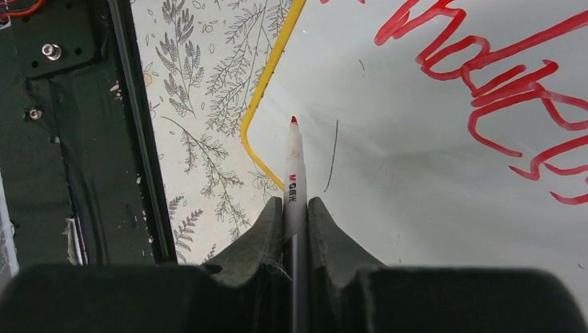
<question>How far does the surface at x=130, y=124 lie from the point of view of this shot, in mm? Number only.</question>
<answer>288</answer>
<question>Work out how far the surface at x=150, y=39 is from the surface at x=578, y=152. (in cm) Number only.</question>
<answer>29.4</answer>
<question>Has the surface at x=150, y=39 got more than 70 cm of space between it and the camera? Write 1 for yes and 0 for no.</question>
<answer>0</answer>
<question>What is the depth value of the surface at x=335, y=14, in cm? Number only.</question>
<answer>15.7</answer>
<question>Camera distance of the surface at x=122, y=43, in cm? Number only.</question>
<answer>29.0</answer>
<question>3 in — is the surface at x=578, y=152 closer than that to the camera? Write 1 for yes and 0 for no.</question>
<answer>0</answer>
